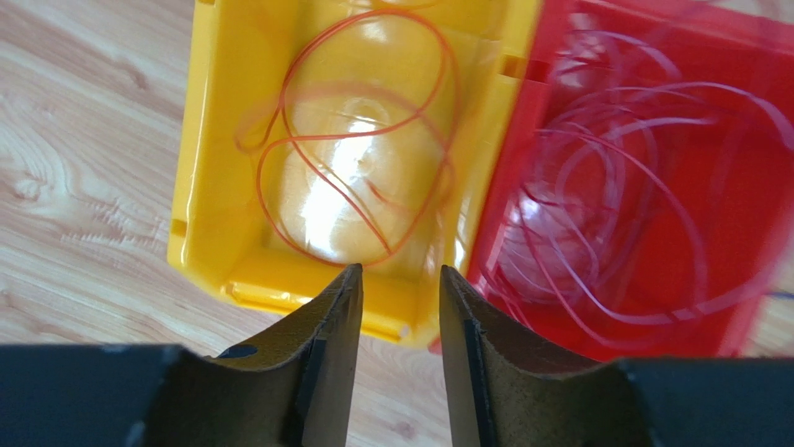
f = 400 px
Looking at a transparency of this image from the side where it reads correctly, is the yellow bin located at (252,33) to the right or left? Answer: Left
If the yellow bin located at (252,33) swapped spots with whatever lies at the centre of the frame, would the yellow bin located at (252,33) head right or left? Answer: Right
